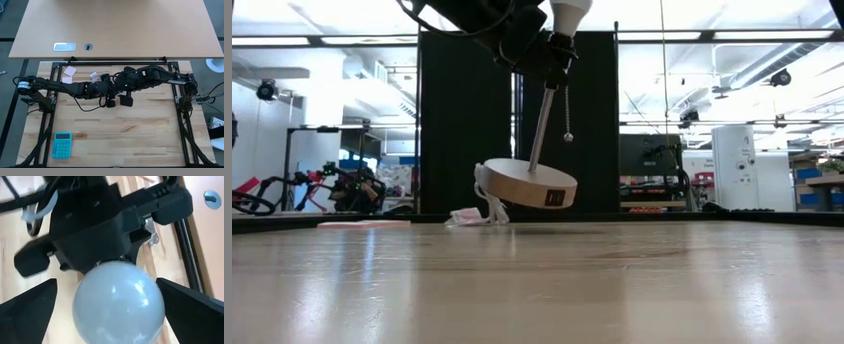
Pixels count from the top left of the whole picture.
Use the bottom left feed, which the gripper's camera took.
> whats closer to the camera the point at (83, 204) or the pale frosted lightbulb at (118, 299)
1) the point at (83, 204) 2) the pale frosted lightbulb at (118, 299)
2)
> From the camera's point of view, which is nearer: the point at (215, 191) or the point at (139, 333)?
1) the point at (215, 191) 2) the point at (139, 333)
2)
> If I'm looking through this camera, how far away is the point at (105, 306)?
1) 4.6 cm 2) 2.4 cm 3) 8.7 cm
3)
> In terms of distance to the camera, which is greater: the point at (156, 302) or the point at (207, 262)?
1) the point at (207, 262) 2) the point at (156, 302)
1)
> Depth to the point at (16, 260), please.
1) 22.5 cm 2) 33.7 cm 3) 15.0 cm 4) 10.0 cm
3)
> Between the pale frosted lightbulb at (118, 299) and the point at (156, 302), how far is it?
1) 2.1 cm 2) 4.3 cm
1)
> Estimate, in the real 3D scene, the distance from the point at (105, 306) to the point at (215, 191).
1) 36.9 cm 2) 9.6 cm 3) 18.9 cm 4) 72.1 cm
4)
